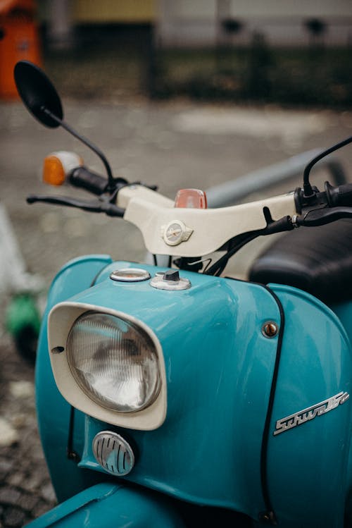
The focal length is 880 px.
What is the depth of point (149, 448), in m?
1.226
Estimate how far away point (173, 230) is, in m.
1.315
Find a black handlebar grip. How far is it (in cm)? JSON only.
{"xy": [88, 180], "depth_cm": 153.6}
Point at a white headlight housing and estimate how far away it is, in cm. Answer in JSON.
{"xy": [108, 364], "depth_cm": 121.0}
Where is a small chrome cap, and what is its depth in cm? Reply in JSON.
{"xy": [113, 453], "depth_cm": 123.3}
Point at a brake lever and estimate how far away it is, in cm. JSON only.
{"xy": [80, 204], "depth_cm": 147.7}
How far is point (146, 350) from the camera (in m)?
1.182
